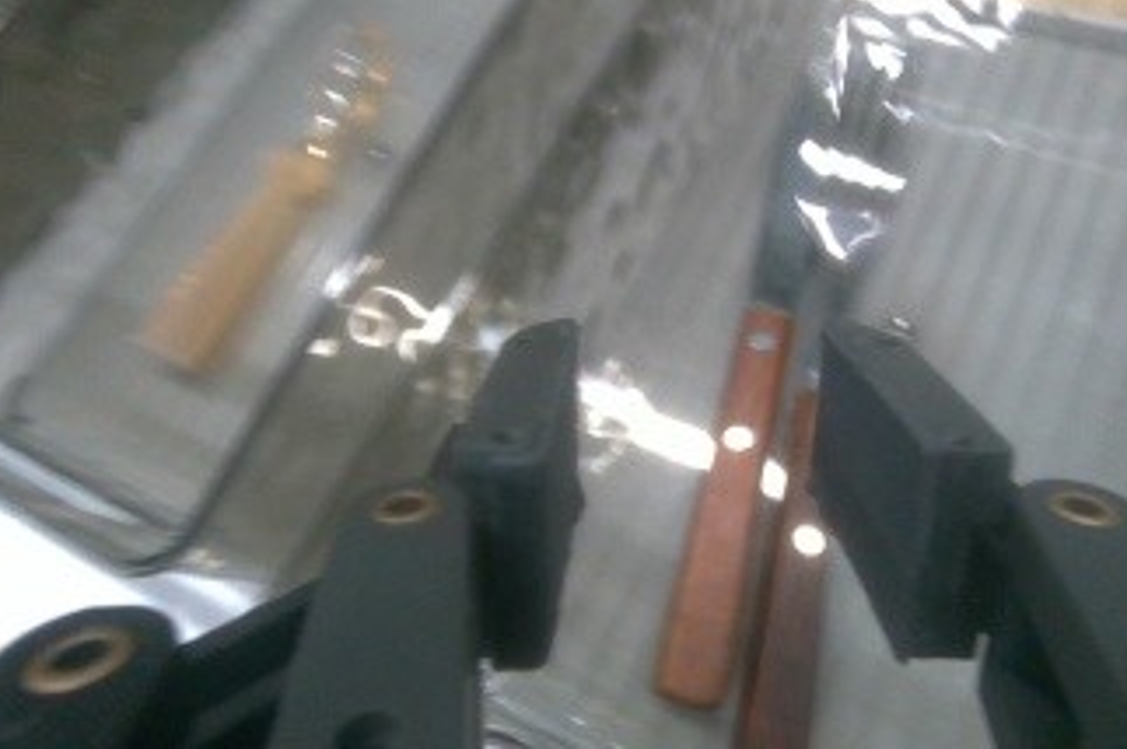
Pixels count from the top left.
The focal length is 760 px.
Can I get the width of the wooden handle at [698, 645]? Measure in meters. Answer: 0.014
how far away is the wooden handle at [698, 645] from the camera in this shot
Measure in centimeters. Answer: 17.2
